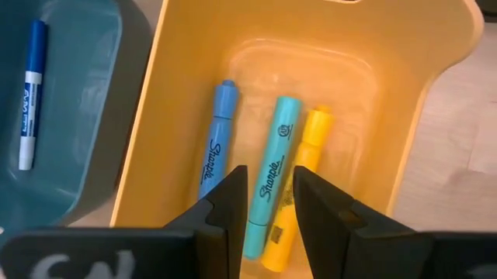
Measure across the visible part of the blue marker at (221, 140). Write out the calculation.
True span ≈ 1.6 cm
Endpoints: (207, 138), (230, 142)
Span in the image = √((230 - 207)² + (142 - 138)²) = 23 px
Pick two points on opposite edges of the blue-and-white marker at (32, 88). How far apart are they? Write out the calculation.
True span ≈ 13.3 cm
Endpoints: (24, 169), (40, 21)
Span in the image = √((40 - 24)² + (169 - 21)²) = 149 px
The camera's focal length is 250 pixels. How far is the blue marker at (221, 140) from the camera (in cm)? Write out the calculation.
Distance from the camera = focal length × true span / span in the image = 250 × 1.6 / 23 = 17.4 cm
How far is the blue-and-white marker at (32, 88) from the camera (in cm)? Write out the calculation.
Distance from the camera = focal length × true span / span in the image = 250 × 13.3 / 149 = 22.3 cm
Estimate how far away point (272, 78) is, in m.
0.182
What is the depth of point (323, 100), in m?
0.172
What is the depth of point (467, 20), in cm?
9.9
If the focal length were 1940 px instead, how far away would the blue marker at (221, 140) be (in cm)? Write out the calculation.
Distance from the camera = focal length × true span / span in the image = 1940 × 1.6 / 23 = 135.0 cm
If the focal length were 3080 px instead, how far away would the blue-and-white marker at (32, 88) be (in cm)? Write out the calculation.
Distance from the camera = focal length × true span / span in the image = 3080 × 13.3 / 149 = 274.9 cm
